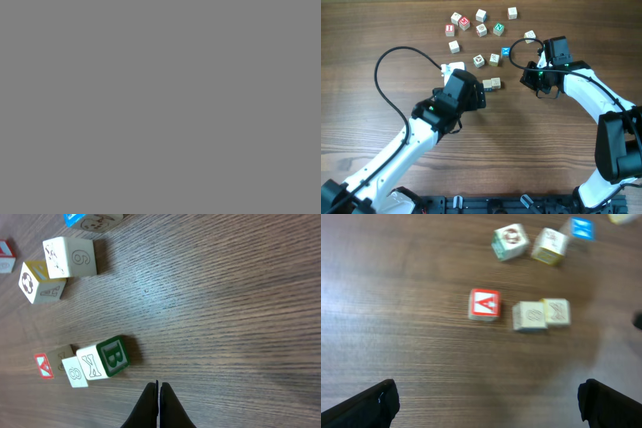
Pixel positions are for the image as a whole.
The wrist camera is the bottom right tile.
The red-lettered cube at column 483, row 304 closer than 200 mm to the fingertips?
Yes
